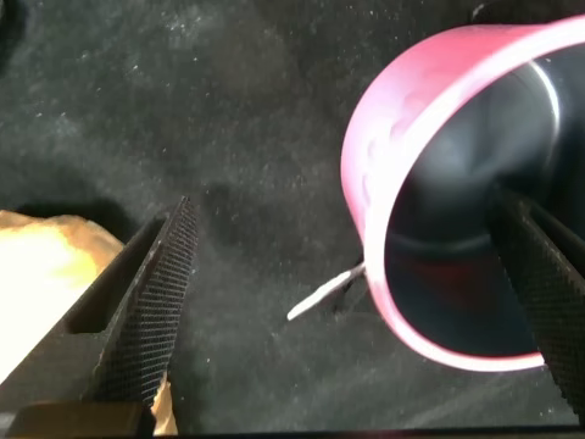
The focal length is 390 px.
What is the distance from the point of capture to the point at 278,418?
0.614 feet

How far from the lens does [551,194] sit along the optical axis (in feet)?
0.431

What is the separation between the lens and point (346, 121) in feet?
0.398

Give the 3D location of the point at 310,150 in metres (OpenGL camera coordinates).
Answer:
(0.006, 0.022, -0.125)

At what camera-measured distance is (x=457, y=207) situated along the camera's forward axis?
13.7 centimetres

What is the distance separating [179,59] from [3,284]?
0.256ft

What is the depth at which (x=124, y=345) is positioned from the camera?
7.5 centimetres

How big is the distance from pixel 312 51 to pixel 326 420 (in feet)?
0.541

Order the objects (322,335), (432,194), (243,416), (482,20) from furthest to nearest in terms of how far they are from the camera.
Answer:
(243,416) → (322,335) → (432,194) → (482,20)

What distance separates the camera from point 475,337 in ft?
0.361

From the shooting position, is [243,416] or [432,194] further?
[243,416]

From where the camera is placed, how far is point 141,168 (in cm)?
12.5

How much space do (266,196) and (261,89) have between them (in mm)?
35

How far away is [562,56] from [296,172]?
8.3 centimetres

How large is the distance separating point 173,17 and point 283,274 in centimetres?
9.0

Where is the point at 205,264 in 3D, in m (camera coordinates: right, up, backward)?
(-0.031, -0.016, -0.143)

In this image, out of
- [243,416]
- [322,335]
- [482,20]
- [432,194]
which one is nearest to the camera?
[482,20]

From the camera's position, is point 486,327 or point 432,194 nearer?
point 486,327

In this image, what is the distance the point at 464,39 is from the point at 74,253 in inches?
4.75

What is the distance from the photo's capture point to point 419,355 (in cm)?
17.3

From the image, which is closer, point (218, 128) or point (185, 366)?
point (218, 128)

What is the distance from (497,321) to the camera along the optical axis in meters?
0.116

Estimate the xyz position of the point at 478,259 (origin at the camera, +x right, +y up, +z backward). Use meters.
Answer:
(0.068, -0.014, -0.140)
